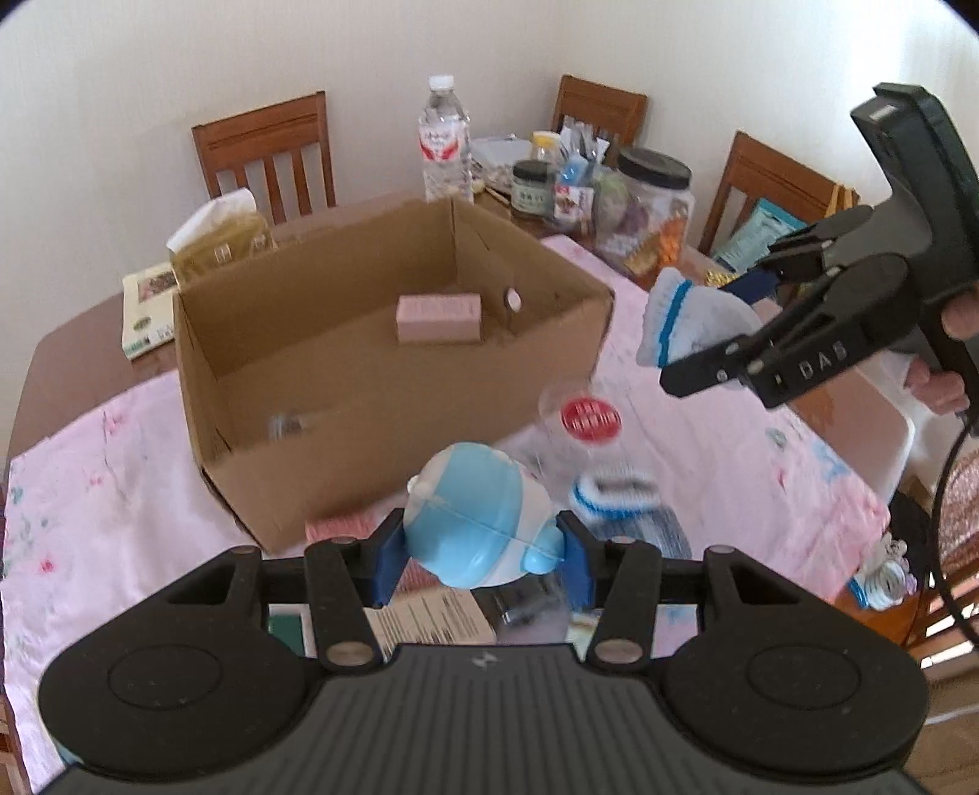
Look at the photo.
From the camera's point of view, which is nearer: the pink cloth or the open cardboard box?
open cardboard box
How long do you think the pink carton is in mm? Digits only.
78
Distance of the pink carton from the lens in mm? Digits only.
409
